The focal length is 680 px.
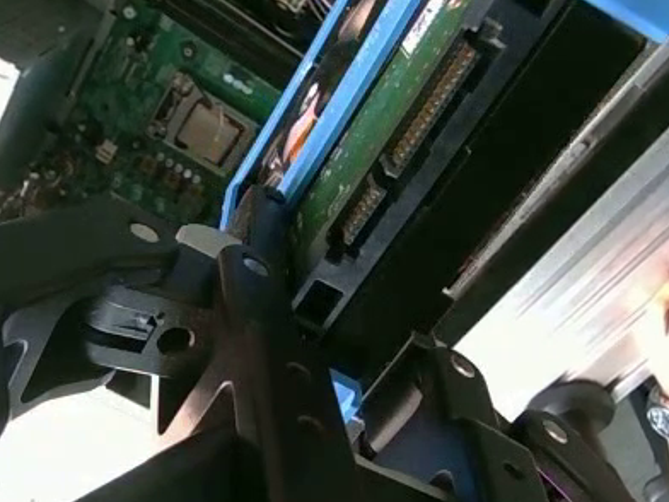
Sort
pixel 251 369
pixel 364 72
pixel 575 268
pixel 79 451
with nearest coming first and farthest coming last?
pixel 251 369, pixel 364 72, pixel 575 268, pixel 79 451

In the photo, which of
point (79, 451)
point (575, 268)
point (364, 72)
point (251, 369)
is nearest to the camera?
point (251, 369)

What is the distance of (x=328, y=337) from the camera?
133 millimetres

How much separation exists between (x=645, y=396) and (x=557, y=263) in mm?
191

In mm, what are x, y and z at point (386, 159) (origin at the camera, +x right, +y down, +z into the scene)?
(9, -16, 121)

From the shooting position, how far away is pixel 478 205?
123 millimetres

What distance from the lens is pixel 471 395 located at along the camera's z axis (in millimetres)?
118

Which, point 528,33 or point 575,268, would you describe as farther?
point 575,268

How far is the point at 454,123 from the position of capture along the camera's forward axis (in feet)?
0.381

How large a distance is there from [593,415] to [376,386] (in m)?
0.540

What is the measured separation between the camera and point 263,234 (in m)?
0.140

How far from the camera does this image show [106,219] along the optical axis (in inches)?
4.28

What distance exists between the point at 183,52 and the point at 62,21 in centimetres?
8.1

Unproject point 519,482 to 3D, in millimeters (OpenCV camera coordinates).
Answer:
(25, 32, 93)

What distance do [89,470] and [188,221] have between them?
309 mm

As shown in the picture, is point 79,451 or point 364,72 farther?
point 79,451

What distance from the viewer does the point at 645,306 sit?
570 millimetres

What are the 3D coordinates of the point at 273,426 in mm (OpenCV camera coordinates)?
(-7, 21, 79)

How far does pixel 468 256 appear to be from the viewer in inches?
5.03

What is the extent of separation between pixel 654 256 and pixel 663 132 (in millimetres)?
260

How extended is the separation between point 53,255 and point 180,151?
389 millimetres

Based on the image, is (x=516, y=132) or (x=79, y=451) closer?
(x=516, y=132)

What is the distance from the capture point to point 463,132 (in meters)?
0.117
